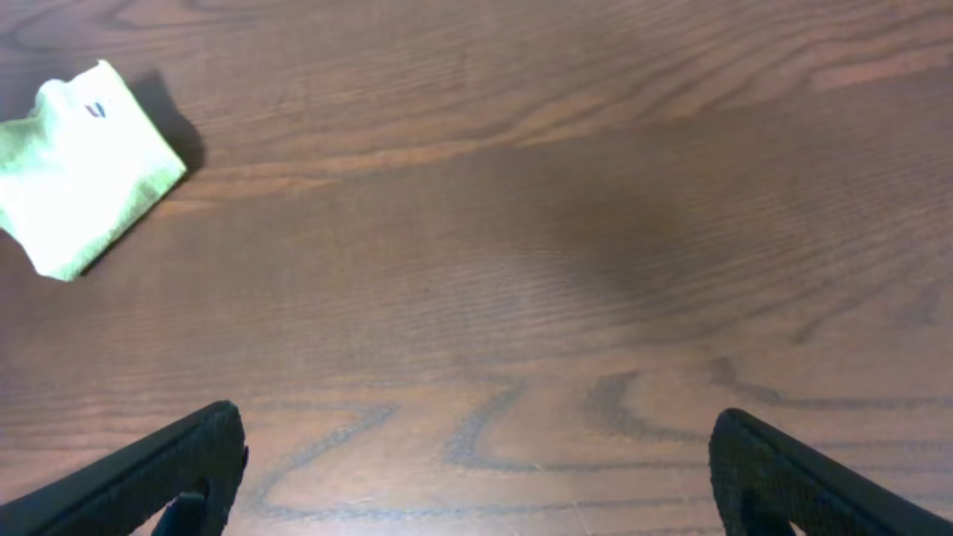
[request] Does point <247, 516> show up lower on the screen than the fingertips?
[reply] yes
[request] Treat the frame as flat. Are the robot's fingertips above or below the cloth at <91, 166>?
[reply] below
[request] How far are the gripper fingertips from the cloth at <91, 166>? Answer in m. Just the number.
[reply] 0.419
